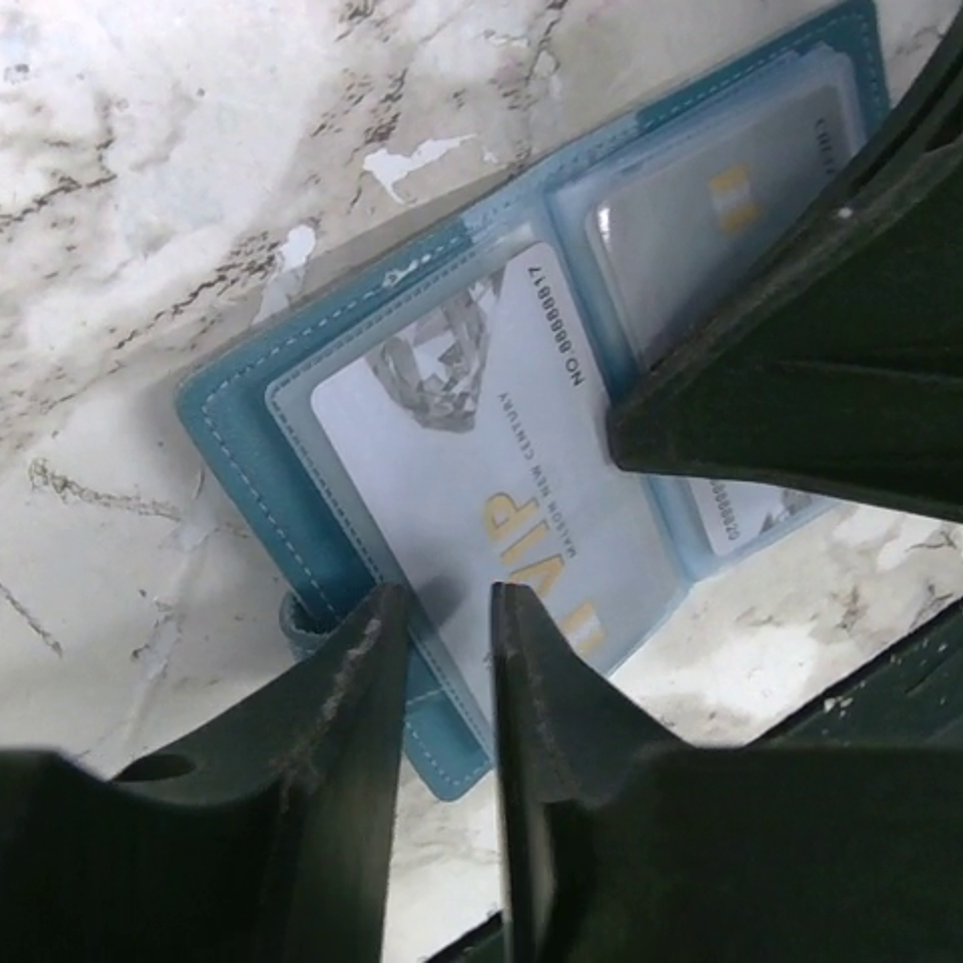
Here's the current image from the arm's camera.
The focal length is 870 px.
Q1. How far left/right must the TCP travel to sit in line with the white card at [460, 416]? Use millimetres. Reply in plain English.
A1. My estimate is 1 millimeter to the right.

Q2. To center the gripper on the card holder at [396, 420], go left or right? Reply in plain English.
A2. Confirmed: left.

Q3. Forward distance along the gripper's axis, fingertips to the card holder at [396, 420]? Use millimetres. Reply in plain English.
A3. The card holder at [396, 420]: 27 millimeters.

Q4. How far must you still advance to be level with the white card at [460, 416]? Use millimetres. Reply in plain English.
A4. Approximately 31 millimeters.

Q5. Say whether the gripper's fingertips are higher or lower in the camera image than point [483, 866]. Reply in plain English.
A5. In the camera image, the gripper's fingertips appear higher than point [483, 866].

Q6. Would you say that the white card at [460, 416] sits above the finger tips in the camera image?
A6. Yes.

